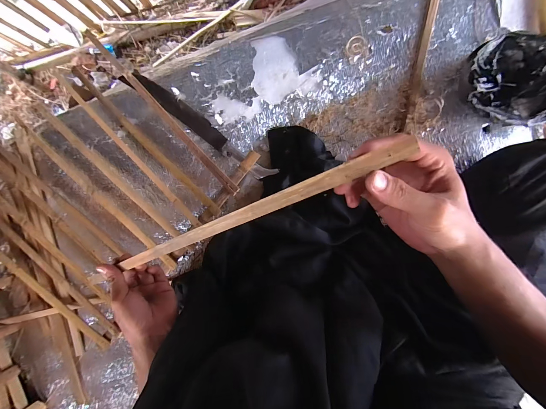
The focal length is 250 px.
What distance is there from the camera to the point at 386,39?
20.09 inches

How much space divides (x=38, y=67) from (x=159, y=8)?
2.658 ft

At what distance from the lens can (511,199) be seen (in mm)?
365

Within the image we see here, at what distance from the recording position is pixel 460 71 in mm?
497

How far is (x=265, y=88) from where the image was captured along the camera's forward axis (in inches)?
20.42

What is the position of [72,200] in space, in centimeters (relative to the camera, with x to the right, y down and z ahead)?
(-44.2, -0.9, 55.6)

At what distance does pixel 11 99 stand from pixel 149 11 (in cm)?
104.7

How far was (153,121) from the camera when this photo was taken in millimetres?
549

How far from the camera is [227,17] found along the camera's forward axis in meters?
1.165

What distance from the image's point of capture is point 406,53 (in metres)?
0.507

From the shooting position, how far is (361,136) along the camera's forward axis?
51.6cm

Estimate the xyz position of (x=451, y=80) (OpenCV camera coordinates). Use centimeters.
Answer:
(35.7, -24.8, 50.4)

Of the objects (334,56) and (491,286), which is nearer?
(491,286)

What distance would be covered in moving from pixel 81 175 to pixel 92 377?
454mm

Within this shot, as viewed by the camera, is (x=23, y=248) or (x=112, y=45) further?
(x=112, y=45)

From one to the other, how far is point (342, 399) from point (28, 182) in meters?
0.753

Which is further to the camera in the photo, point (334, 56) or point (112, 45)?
point (112, 45)

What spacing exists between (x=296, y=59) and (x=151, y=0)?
4.409 ft

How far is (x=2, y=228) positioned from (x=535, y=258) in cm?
102.6

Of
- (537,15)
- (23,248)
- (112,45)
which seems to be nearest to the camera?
(537,15)

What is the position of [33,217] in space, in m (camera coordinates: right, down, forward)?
(-0.545, 0.030, 0.575)

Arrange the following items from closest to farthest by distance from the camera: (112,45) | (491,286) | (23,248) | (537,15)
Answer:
(491,286) → (537,15) → (23,248) → (112,45)

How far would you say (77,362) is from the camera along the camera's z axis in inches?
22.59
